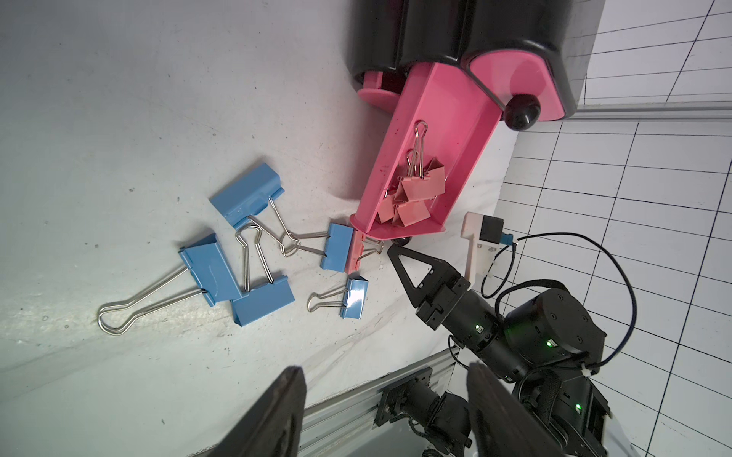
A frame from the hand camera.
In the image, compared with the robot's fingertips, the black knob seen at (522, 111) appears higher.
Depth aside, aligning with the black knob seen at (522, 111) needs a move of 133mm to the right and 72mm up.
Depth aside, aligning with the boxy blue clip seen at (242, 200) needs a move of 106mm to the left and 15mm up.
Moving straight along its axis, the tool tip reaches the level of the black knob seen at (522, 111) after 191mm.
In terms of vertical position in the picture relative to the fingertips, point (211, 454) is further down.
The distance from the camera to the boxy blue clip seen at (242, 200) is 203mm.
